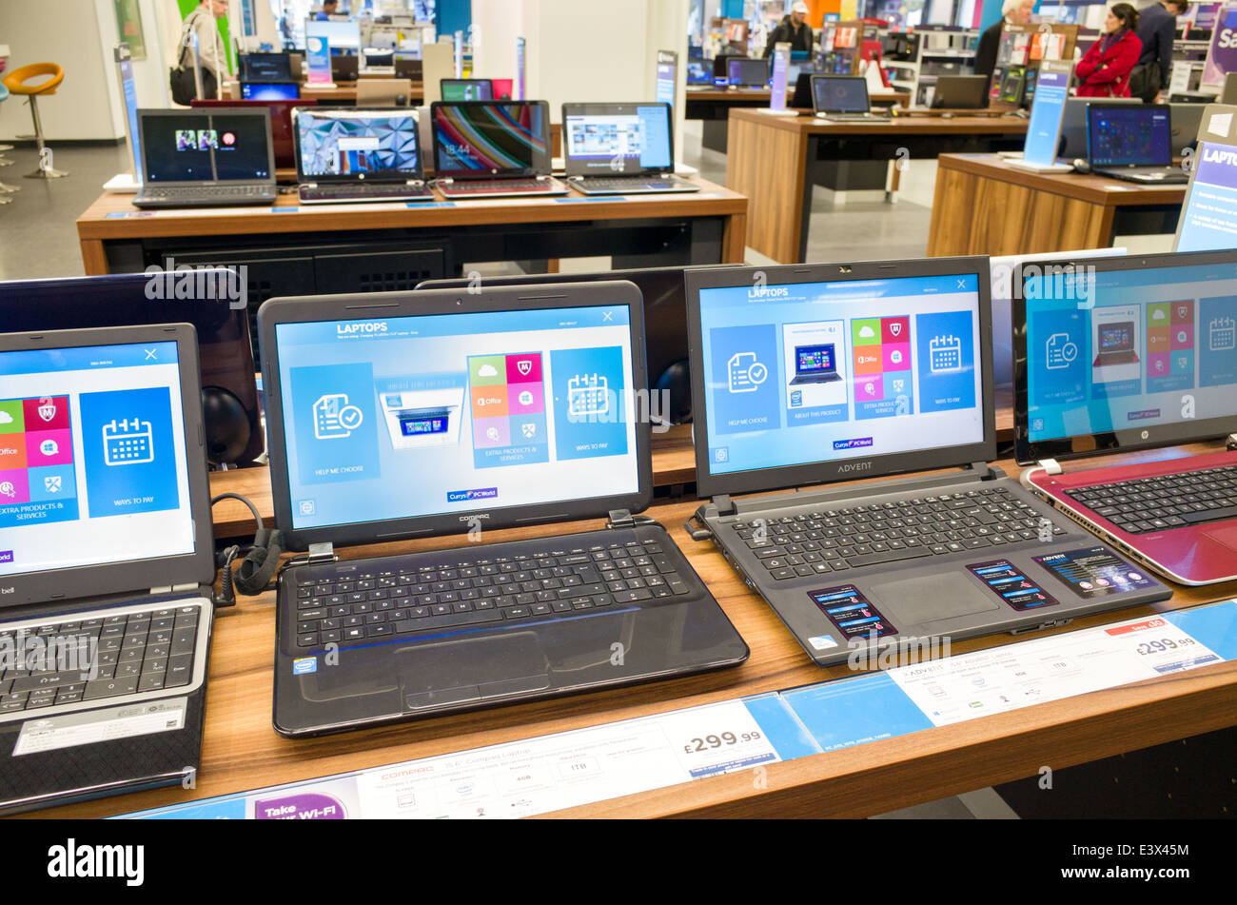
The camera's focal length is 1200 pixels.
From one end to the other, the laptop lid seen at [452, 408] is roughly 34.4 cm.
In reality, the laptop seen at [474, 471] is 37.6 cm wide.
Tip to tip, the laptop touchpad seen at [471, 669] measures about 12.0 cm.
The real-world width of the small laptop in background seen at [206, 157] is close to 29.8 cm.
Between the small laptop in background seen at [206, 157] and the spacebar key seen at [446, 620], the lens is nearest to the spacebar key.
The distance between the lens and the laptop seen at [474, 471] is 113.4 cm.
